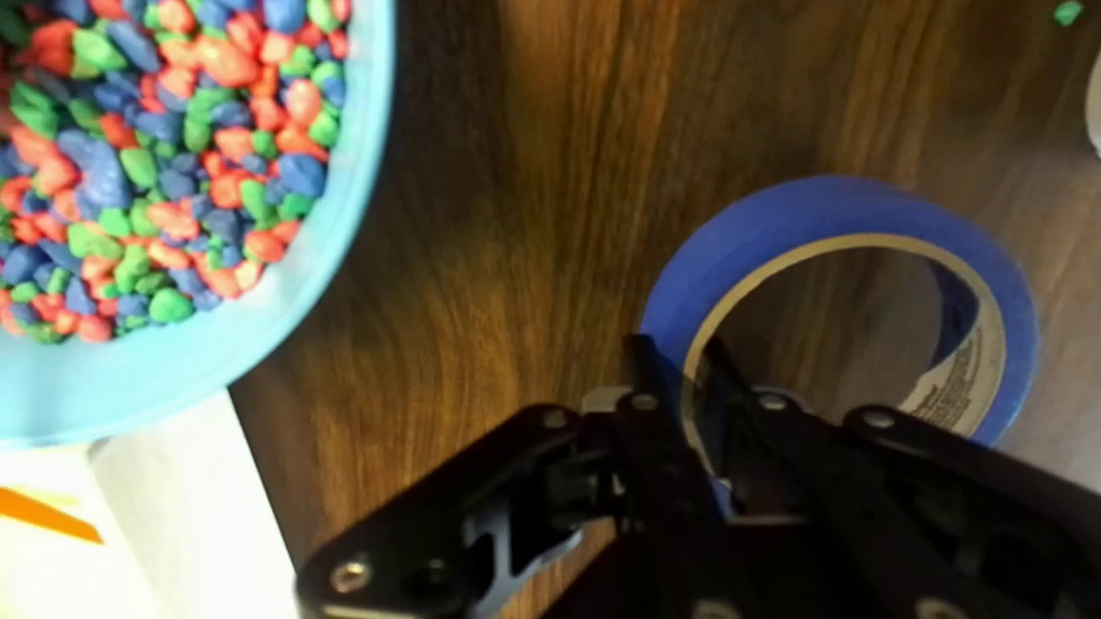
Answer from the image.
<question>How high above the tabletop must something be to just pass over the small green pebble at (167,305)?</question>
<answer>Its top is 5 centimetres up.</answer>
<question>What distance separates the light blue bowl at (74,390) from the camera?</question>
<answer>Looks like 13 centimetres.</answer>
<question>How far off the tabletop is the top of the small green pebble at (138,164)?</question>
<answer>It reaches 5 centimetres.</answer>
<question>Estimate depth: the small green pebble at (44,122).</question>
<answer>The camera is 12 centimetres from the small green pebble at (44,122).</answer>
